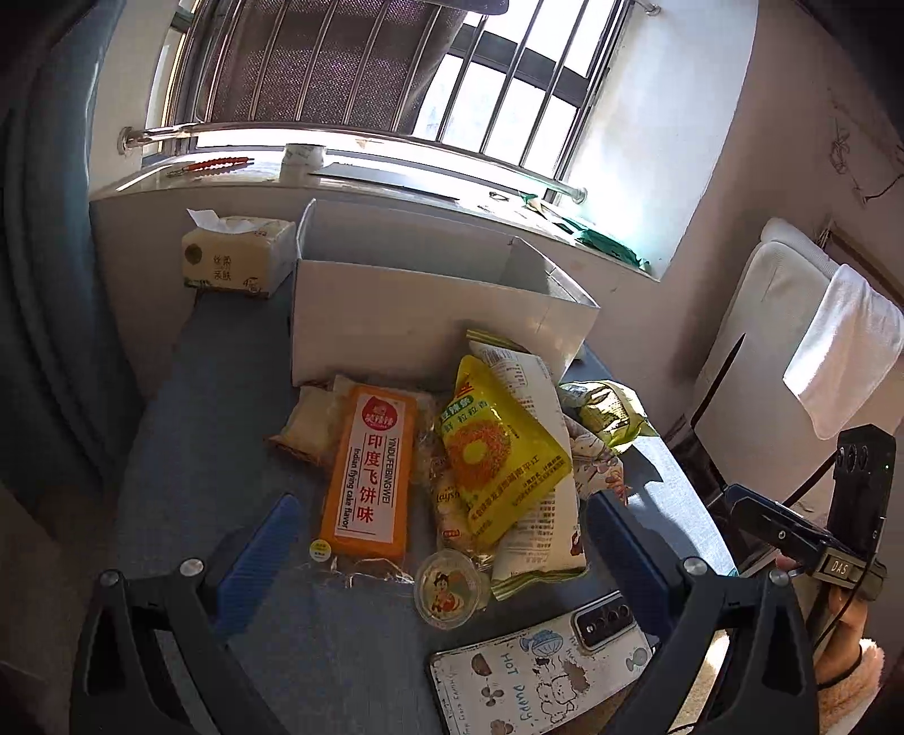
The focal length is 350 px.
When the phone case at (537,673) and the tissue box at (238,256) are compared by camera distance, the farther is the tissue box.
From the look of it, the orange packet at (368,470) is 22.2 cm from the camera.
For the orange packet at (368,470), the width is 5.0 cm.
The distance of the orange packet at (368,470) from the phone case at (537,673) is about 17.3 cm.
